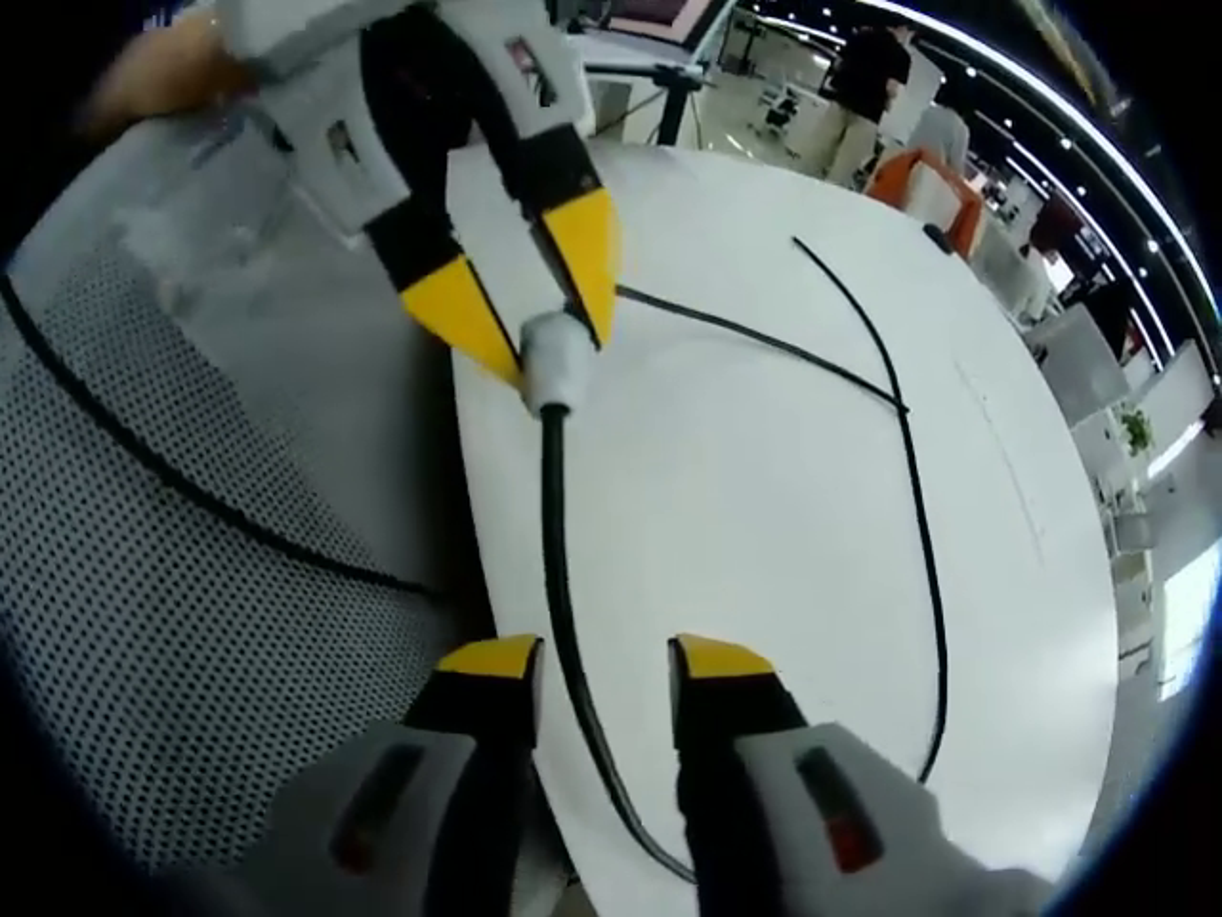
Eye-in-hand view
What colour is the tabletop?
The tabletop is white.
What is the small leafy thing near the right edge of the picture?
A green plant
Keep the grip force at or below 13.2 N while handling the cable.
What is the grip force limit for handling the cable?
The grip force limit is 13.2 N.
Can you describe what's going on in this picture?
A gripper with yellow tips holds the pale end of a black cable over a table, with another gripper's jaws at the bottom and an office with people in the background.
